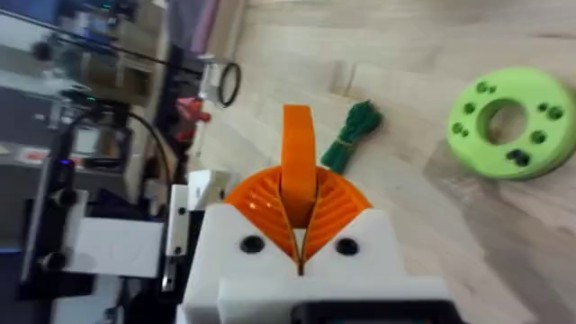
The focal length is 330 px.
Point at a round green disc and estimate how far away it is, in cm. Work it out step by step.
Location: (520, 158)
Opposite edges: (511, 68), (511, 178)
Apparent size = 178 - 68 = 110 px
Physical size ~ 8.6 cm
Distance from the camera = focal length * physical size / apparent size = 330 * 8.6 / 110 = 25.8 cm
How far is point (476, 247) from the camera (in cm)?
27.4
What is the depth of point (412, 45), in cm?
36.6
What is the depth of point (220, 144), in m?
0.782
